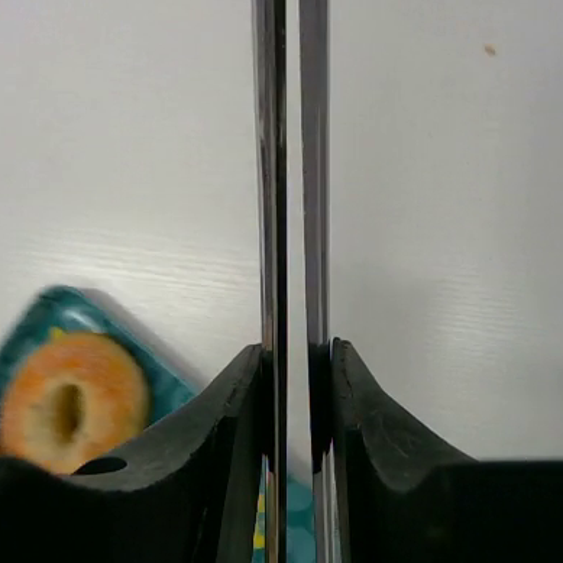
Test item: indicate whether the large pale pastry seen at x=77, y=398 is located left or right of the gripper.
Going by the photo, left.
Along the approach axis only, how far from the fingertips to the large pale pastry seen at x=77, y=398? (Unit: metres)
0.081 metres or so.
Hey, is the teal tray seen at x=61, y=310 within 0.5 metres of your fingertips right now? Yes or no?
Yes.
